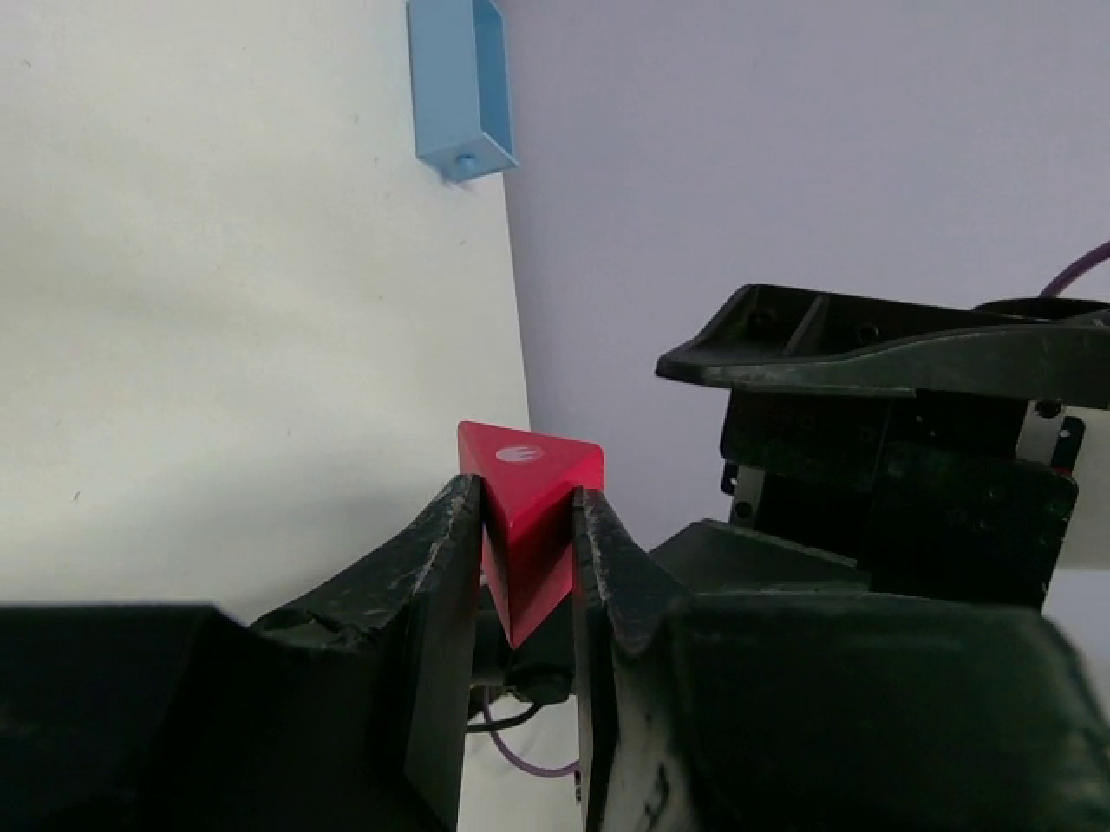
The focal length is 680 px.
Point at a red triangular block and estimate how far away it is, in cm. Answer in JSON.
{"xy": [533, 472], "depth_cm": 14.1}
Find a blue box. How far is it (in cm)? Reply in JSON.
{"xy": [457, 35], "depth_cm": 64.2}
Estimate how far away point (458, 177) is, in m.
0.70
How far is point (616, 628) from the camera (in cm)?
7.0
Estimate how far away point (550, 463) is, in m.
0.14
